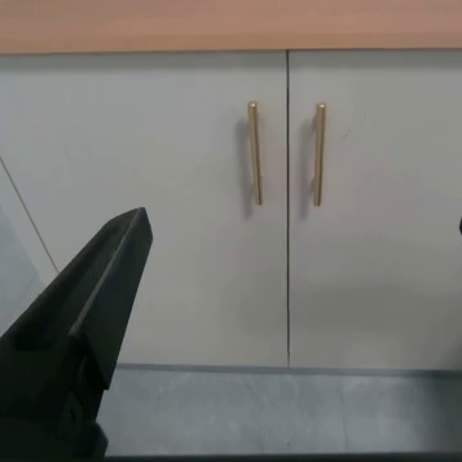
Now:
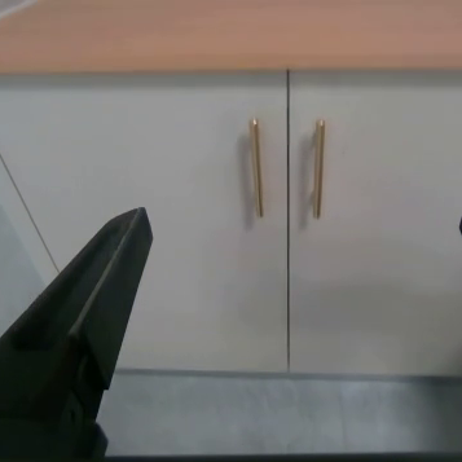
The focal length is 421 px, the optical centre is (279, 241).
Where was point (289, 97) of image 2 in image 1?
[288, 79]
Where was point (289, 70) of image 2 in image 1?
[288, 50]
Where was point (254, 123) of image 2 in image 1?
[252, 106]
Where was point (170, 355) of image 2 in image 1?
[167, 350]
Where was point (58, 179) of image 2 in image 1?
[52, 167]
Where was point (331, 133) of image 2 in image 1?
[332, 118]
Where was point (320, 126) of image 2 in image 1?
[320, 109]
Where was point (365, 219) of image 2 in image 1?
[367, 208]
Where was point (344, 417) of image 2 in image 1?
[345, 413]
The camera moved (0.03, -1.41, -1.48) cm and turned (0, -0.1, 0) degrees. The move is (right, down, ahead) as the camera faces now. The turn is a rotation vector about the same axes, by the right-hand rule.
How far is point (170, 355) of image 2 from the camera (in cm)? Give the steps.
In image 1: (167, 350)
Lens distortion: small
Corrected for the turn = (167, 350) rotated by (0, 0.1, 0) degrees = (168, 350)
Disparity in y = 350 − 355 = -5 px, too small to triangulate
Depth ≈ 86.1 cm
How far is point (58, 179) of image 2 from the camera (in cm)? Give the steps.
In image 1: (52, 167)
Lens distortion: small
Corrected for the turn = (52, 167) rotated by (0, 0.1, 0) degrees = (53, 167)
Disparity in y = 167 − 179 = -12 px
Pixels from centre = 167 − 241 = -74 px
Depth = (focal length × move down − pixels from centre × move ahead) ÷ disparity = (421 × (-1.41) − (-74) × (-1.48)) ÷ (-12) = (-593.61 − 109.52) ÷ (-12) = -703.13 ÷ (-12) = 58.6 cm
